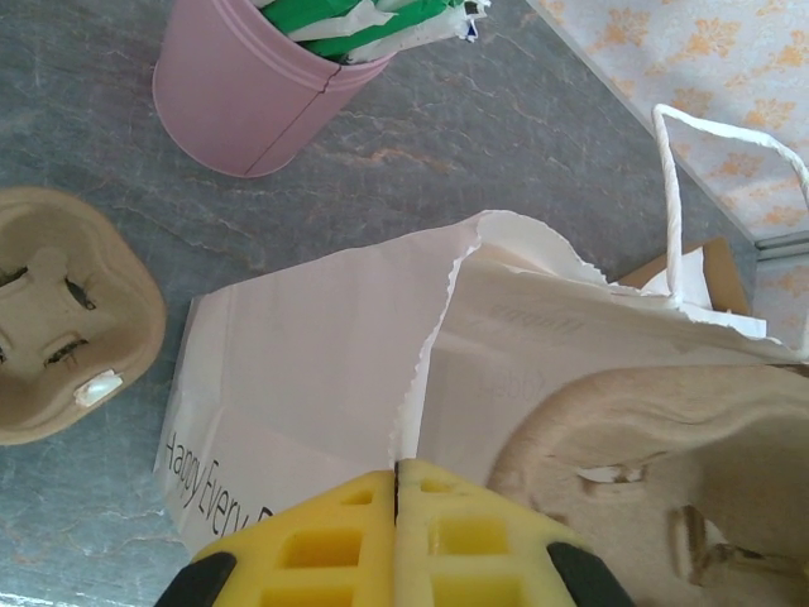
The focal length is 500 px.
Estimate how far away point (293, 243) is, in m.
0.364
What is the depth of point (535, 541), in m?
0.063
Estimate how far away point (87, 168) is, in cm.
29.7
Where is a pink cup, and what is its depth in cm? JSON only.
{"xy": [243, 95], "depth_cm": 24.9}
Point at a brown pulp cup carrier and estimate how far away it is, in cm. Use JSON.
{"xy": [82, 310], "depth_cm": 26.7}
